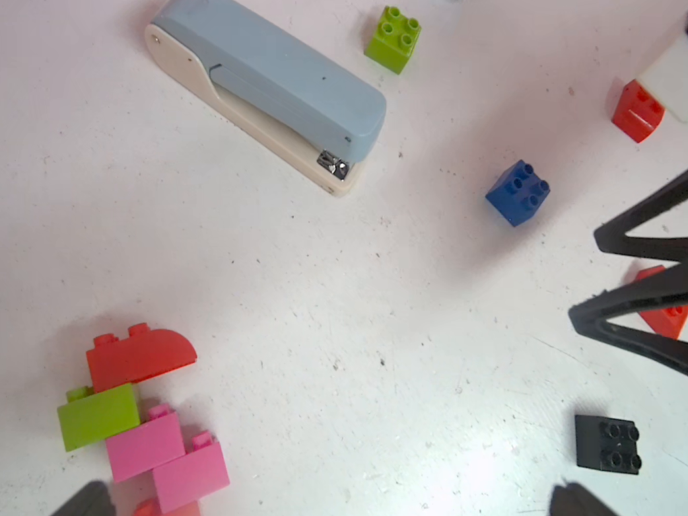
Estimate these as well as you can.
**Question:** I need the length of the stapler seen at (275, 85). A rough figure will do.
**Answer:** Roughly 140 mm.

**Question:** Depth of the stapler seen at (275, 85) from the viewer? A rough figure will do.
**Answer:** Roughly 245 mm.

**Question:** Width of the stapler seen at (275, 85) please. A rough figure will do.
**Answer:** Roughly 64 mm.

